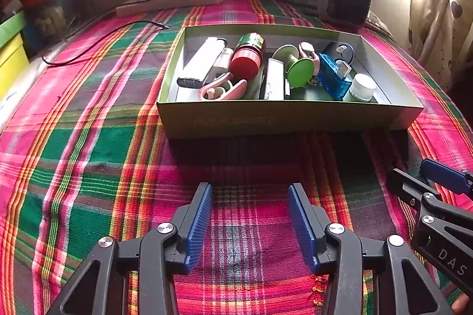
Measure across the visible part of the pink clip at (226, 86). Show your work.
Physical span ≈ 3.9 cm
Endpoints: (201, 88), (247, 85)
Span in the image = √((247 − 201)² + (88 − 85)²) = 46 px
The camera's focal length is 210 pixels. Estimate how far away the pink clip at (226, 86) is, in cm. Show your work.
Depth = focal length × physical span ÷ span in the image = 210 × 3.9 ÷ 46 = 17.8 cm
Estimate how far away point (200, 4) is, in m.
0.40
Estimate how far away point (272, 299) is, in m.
0.09
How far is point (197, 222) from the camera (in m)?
0.08
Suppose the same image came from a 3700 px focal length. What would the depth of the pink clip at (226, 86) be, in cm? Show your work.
Depth = focal length × physical span ÷ span in the image = 3700 × 3.9 ÷ 46 = 313.7 cm
